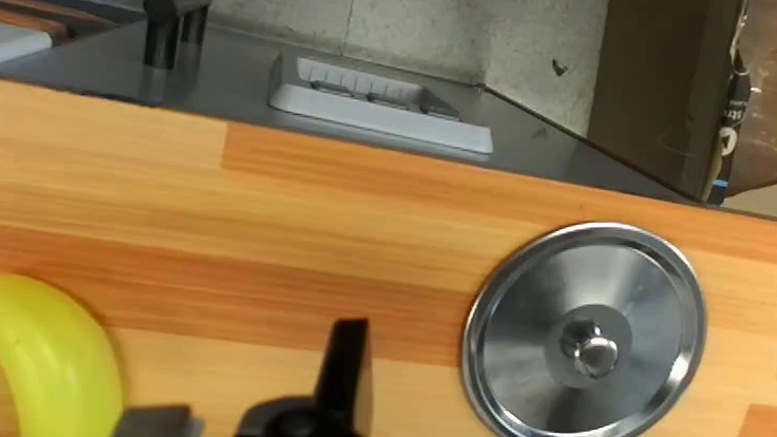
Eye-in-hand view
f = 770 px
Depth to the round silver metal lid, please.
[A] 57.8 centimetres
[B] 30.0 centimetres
B
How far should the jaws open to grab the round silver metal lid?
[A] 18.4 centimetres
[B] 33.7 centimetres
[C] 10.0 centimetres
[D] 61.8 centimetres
C
